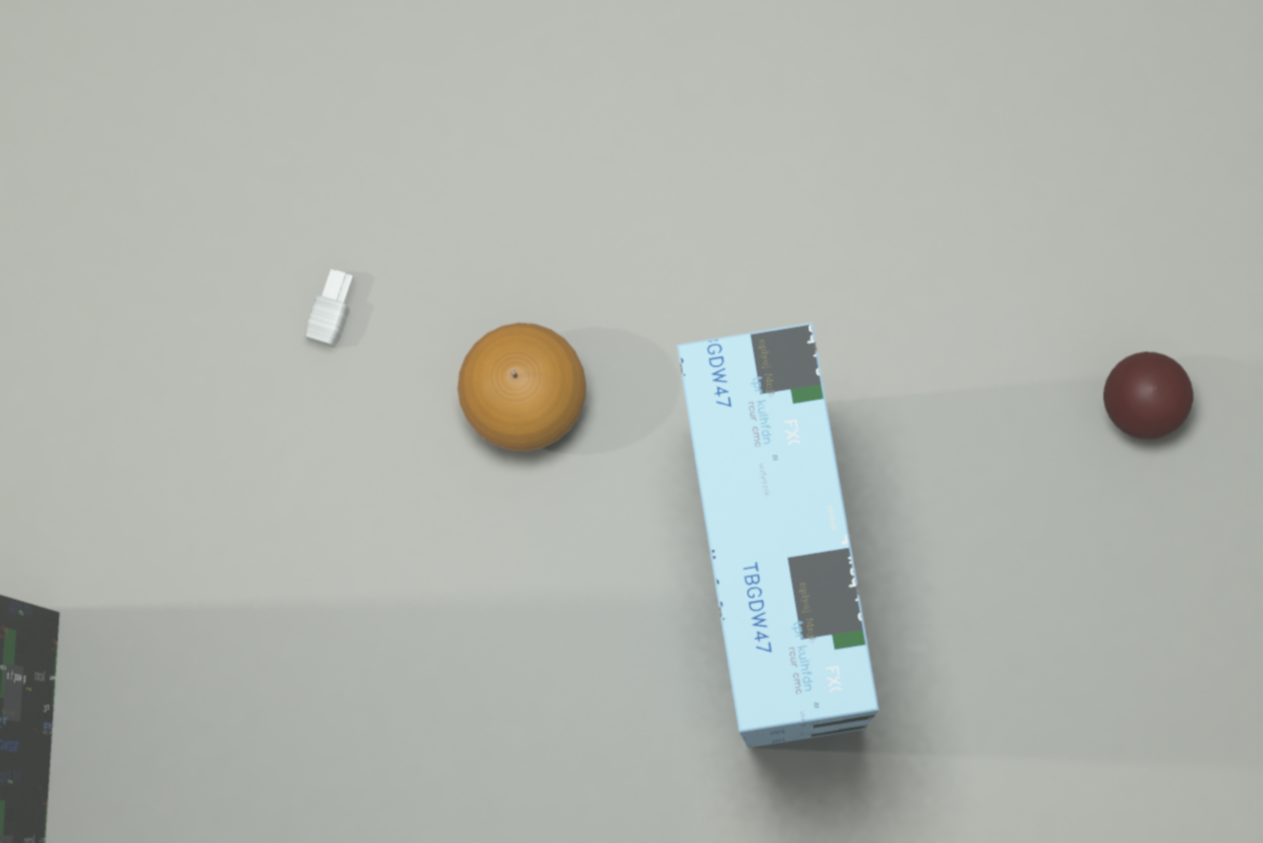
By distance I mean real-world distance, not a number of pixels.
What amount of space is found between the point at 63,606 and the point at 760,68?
445 mm

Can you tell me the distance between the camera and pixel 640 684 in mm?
1187

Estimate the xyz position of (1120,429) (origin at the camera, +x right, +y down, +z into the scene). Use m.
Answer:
(0.237, 0.004, 1.173)

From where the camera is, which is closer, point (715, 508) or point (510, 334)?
point (715, 508)

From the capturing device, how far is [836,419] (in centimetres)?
120.2

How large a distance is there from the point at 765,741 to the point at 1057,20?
39.8 centimetres

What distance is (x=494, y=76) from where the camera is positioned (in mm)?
1244

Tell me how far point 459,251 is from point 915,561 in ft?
0.913

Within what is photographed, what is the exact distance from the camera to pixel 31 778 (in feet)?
3.834

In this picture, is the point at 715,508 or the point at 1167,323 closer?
the point at 715,508

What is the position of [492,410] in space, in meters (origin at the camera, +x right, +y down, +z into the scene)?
(-0.067, -0.005, 1.160)

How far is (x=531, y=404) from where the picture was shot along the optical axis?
3.797 feet

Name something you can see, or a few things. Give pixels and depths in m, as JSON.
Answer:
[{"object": "box", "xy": [778, 536], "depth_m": 0.997}, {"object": "plug", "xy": [330, 310], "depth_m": 1.214}]

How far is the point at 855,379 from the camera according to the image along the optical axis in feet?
3.954

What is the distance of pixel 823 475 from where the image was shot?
1.000 m

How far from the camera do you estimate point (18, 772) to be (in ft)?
3.770

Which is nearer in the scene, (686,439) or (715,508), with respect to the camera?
(715,508)

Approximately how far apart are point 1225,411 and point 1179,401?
4.7cm
